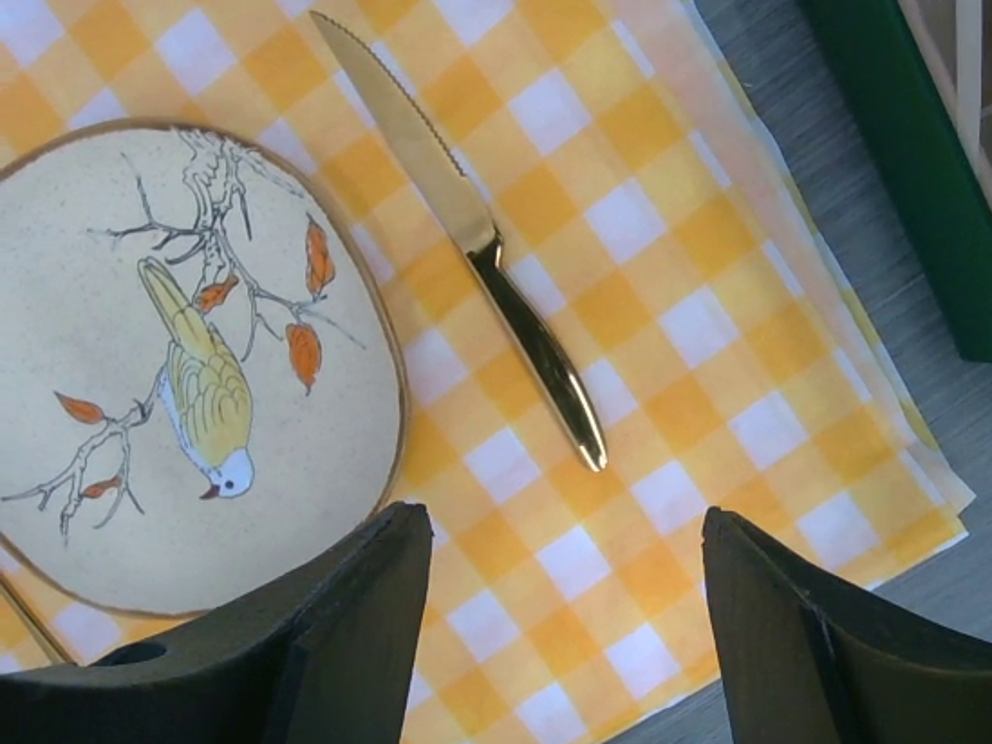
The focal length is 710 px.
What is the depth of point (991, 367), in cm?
29.6
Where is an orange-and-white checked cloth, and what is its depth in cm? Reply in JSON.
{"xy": [669, 251], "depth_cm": 28.8}
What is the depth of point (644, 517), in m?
0.304
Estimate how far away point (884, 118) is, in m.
0.262
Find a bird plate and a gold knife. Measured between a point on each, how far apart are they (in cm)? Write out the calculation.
Bird plate: at (203, 381), depth ≈ 29.5 cm
Gold knife: at (420, 147), depth ≈ 28.6 cm
Difference in the image plane ≈ 13.2 cm
Depth difference = 29.5 - 28.6 = 0.9 cm
Total distance = √(difference in the image plane² + depth difference²) = √(13.2² + 0.9²) = 13.2 cm
